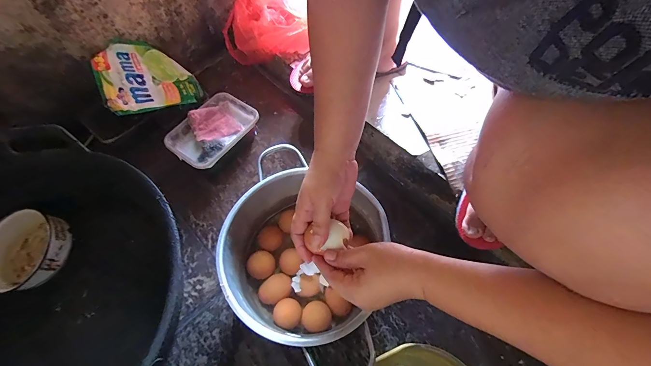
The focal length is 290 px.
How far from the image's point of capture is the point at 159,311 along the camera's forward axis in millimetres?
522

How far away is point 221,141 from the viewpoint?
590mm

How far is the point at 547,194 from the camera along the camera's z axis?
17.1 cm

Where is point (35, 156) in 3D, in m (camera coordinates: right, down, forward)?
(-0.434, -0.039, 0.436)

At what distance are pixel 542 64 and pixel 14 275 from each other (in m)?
0.697

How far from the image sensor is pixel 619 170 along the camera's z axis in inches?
5.76

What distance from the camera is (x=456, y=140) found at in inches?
21.52

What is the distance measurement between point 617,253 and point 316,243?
0.801 ft

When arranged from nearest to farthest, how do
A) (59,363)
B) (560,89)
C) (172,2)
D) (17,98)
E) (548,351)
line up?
(560,89) → (548,351) → (59,363) → (17,98) → (172,2)

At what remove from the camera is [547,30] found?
14.3 cm

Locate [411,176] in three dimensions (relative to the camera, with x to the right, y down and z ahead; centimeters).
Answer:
(16.6, -1.3, 56.3)

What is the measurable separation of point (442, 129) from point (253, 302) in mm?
456

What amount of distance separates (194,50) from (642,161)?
0.803 meters

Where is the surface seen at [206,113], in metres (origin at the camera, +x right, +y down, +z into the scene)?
(-0.251, -0.147, 0.617)

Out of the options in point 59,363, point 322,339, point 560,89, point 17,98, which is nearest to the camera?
point 560,89

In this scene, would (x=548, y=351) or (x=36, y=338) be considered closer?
(x=548, y=351)

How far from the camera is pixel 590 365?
193mm

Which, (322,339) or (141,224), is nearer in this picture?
(322,339)

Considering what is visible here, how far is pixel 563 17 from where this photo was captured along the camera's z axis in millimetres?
135

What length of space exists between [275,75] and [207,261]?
445 mm

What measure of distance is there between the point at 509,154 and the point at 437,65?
0.564m

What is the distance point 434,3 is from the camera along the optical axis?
0.216 meters

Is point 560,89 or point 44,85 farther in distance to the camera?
point 44,85
